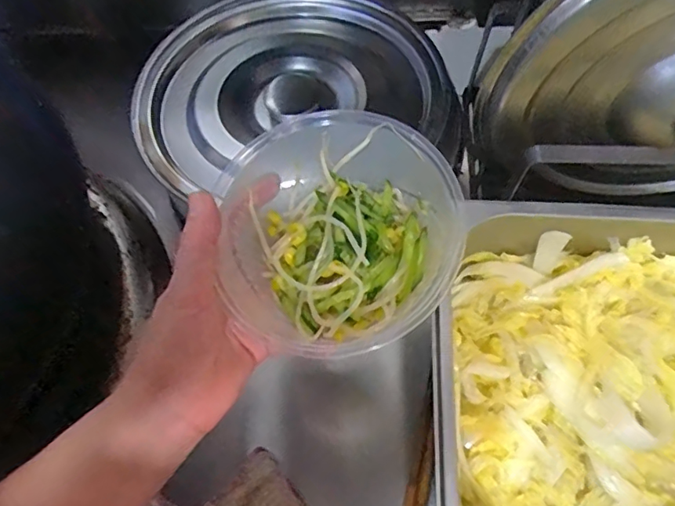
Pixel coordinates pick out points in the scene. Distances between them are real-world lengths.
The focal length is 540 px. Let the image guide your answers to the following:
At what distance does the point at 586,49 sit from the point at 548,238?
5.88 inches

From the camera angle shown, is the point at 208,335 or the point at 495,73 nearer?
the point at 208,335

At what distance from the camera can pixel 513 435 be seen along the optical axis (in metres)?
0.403

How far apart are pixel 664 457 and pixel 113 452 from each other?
37.3 centimetres

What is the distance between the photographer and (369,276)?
33.2cm

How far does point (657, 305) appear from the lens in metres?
0.438

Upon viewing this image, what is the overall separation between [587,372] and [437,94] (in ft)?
1.084

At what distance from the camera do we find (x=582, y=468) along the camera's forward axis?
392mm

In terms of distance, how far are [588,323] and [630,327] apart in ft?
0.136

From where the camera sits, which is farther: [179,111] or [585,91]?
[179,111]

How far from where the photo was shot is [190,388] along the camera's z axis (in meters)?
0.293

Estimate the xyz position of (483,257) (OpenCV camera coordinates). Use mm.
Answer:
(121, 4, 446)

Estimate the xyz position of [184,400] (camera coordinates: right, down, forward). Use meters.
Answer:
(-0.080, 0.078, 0.293)

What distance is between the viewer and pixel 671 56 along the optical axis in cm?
32.8

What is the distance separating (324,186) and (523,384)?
0.719 ft

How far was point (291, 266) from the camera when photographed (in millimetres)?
349

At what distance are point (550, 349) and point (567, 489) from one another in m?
0.101

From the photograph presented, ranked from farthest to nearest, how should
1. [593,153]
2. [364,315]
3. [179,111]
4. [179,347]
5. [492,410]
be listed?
[179,111], [492,410], [593,153], [364,315], [179,347]

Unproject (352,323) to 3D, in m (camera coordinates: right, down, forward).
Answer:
(0.009, 0.043, 0.327)

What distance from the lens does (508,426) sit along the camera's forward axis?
1.324 ft

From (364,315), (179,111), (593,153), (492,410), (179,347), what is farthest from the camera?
(179,111)

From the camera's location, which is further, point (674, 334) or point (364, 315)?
point (674, 334)

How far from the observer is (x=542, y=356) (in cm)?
41.3
